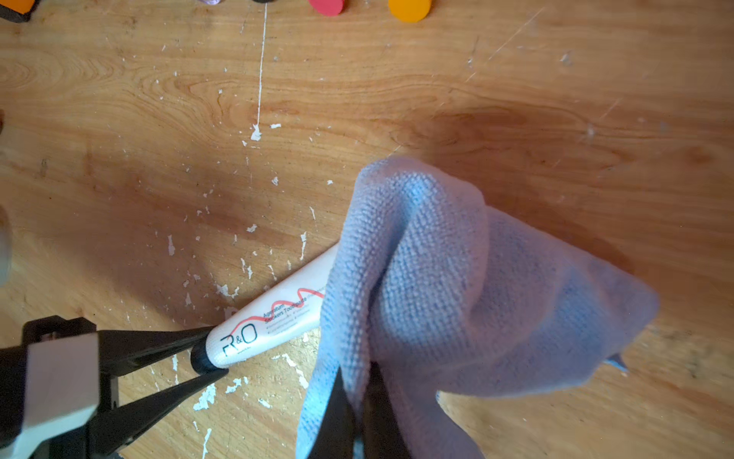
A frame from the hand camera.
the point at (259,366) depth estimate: 0.22m
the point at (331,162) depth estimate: 0.20m
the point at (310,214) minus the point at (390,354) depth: 0.13m
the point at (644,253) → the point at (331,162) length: 0.19m
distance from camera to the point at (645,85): 0.14m
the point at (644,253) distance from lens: 0.14m
